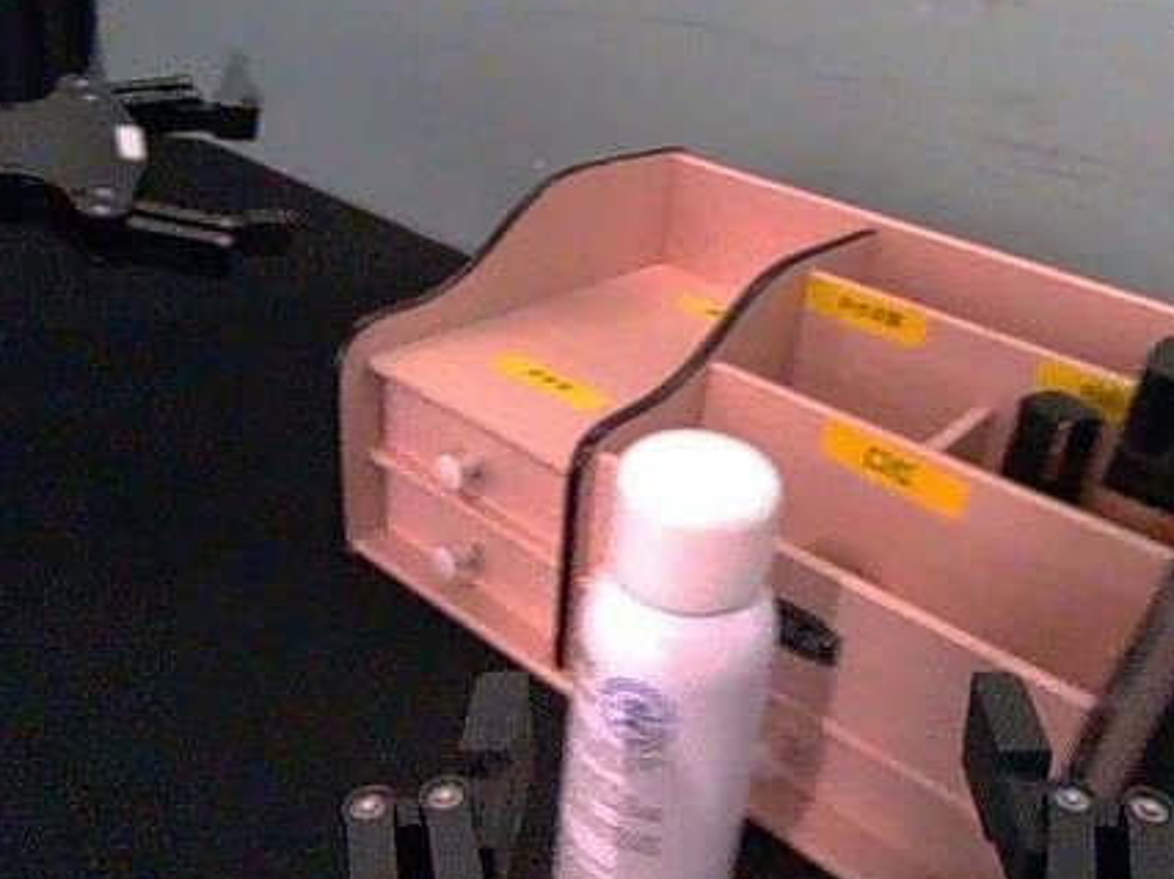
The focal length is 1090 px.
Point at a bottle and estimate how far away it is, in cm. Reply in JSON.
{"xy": [679, 632], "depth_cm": 22.2}
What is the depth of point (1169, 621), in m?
0.281
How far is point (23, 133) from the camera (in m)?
0.403
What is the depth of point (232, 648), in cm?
36.8
